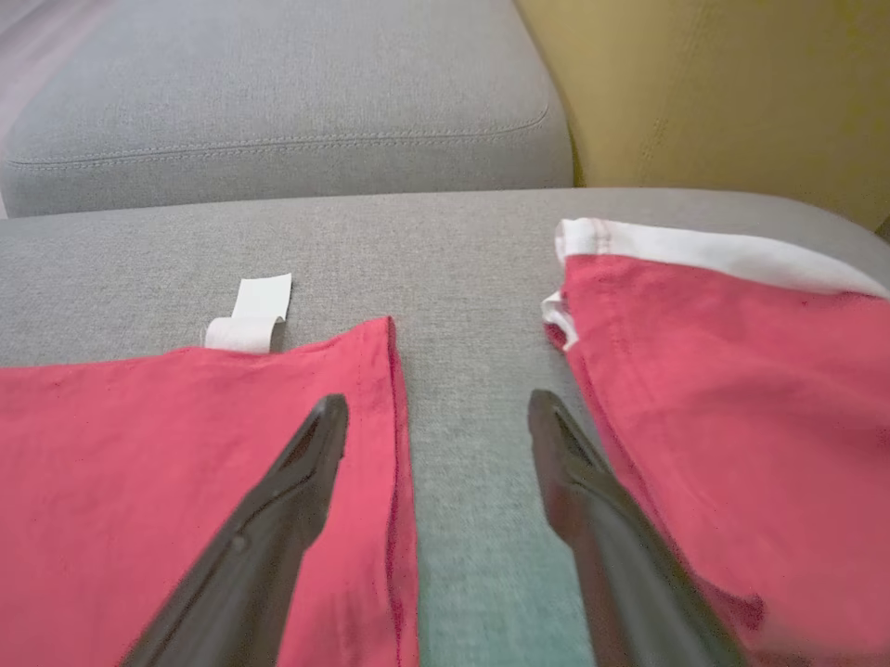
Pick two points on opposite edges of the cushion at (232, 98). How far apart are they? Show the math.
Physical size ≈ 50.1 cm
Opposite edges: (24, 110), (550, 81)
Apparent size = √((550 − 24)² + (110 − 81)²) = 527 px
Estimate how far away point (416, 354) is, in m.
0.194
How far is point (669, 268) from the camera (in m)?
0.161
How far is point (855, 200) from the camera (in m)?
0.401
